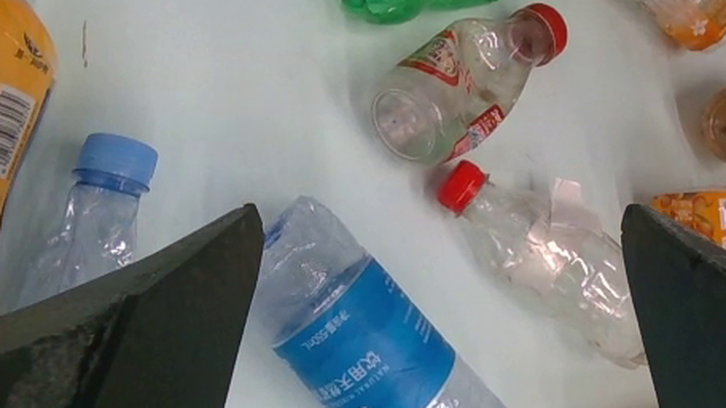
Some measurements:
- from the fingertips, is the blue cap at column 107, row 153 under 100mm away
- No.
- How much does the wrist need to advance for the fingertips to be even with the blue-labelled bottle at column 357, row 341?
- ~27mm.
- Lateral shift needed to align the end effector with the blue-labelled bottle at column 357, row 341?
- Left 37mm.
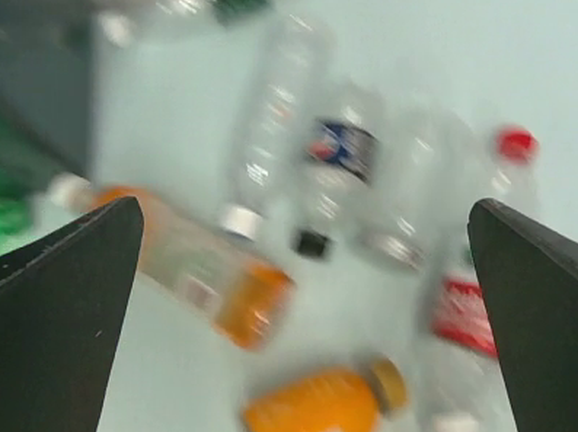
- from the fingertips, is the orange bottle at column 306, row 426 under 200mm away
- No.
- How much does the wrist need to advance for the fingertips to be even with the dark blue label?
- ~214mm.
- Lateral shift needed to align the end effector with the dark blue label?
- Right 32mm.
